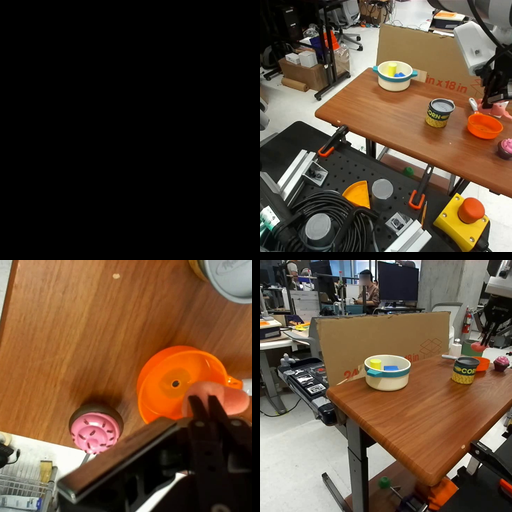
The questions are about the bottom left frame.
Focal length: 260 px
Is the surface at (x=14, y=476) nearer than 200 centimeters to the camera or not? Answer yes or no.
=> Yes
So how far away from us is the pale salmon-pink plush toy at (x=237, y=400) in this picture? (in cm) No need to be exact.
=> 16 centimeters
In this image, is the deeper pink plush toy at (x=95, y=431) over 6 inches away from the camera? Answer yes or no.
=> Yes
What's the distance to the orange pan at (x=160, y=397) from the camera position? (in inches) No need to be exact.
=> 10 inches
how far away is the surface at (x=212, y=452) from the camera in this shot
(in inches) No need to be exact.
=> 4 inches
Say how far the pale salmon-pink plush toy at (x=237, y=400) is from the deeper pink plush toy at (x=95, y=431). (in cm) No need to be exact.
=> 12 centimeters
